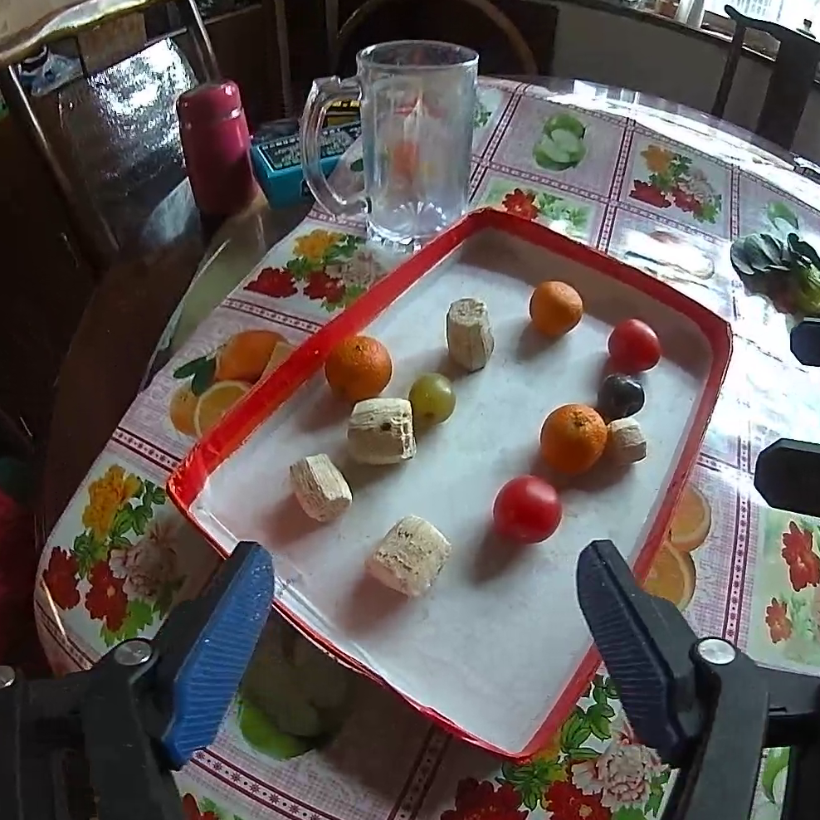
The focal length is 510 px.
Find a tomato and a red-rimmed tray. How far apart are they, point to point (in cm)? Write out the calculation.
Tomato: at (529, 507), depth ~ 22.3 cm
Red-rimmed tray: at (492, 653), depth ~ 20.8 cm
Gap across the image ~ 6.6 cm
Depth gap = 22.3 - 20.8 = 1.5 cm
Distance = sqrt(gap across the image**2 + depth gap**2) = sqrt(6.6**2 + 1.5**2) = 6.8 cm
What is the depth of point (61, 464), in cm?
28.4
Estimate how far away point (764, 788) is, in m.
0.16
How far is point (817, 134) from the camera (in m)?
0.99
